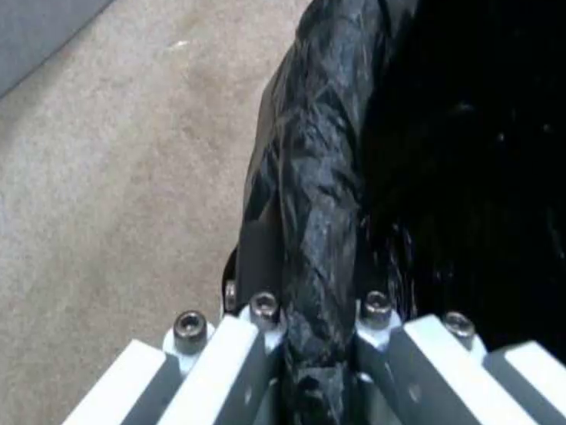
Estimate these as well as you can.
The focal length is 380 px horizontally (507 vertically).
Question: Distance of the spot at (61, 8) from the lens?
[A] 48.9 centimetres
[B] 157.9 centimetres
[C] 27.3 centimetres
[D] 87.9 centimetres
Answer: A

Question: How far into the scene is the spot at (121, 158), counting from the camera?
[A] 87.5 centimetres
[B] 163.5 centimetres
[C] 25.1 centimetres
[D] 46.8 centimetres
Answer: D

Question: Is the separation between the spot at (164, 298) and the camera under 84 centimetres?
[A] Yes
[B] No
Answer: A

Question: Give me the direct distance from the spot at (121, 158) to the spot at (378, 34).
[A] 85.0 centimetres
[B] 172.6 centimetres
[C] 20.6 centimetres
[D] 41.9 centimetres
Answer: D

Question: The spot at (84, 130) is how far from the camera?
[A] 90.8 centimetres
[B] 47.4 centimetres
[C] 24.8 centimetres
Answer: B

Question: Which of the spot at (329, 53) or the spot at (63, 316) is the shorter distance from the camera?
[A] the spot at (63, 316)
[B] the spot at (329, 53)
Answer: B

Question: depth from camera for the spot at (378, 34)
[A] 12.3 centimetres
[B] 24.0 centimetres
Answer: A

